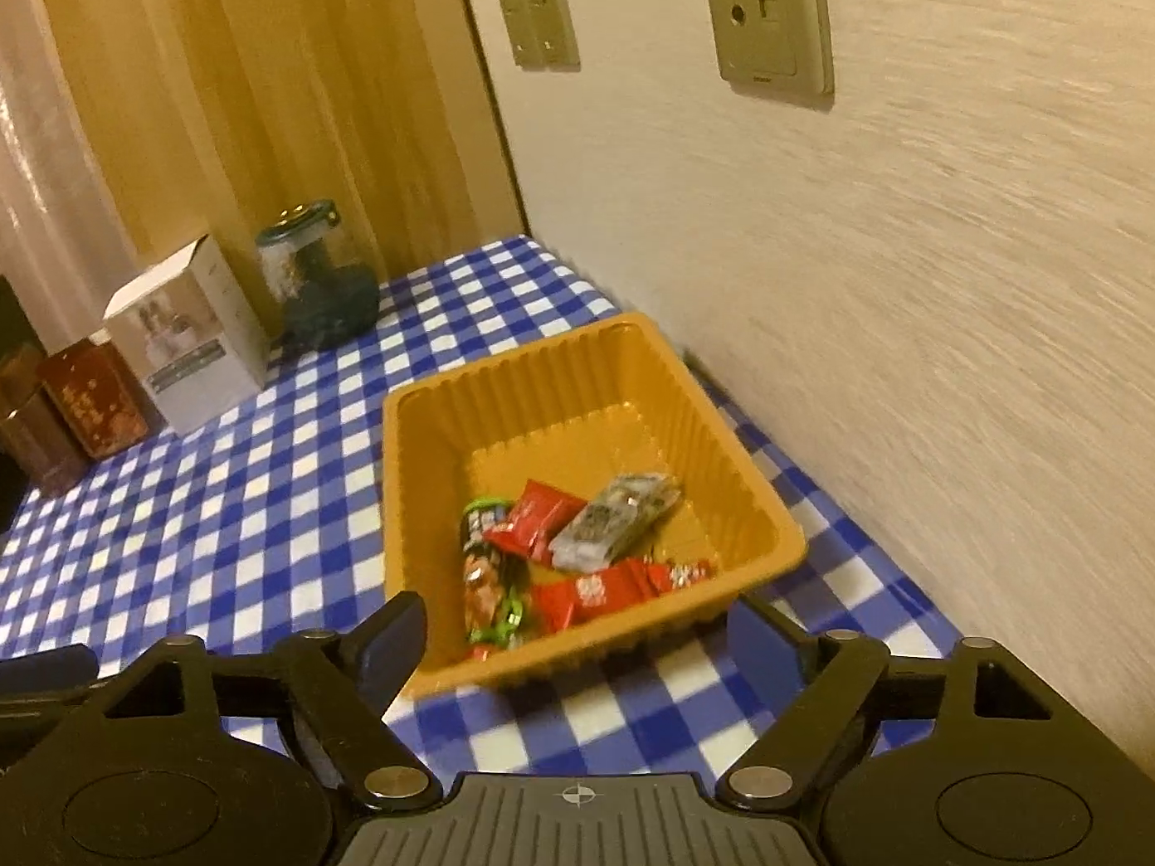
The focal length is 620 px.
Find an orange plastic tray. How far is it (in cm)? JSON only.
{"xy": [572, 410], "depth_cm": 49.5}
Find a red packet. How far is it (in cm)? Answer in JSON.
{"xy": [544, 511], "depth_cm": 39.0}
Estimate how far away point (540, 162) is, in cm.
66.8
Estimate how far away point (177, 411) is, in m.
0.64
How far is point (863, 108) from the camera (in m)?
0.22
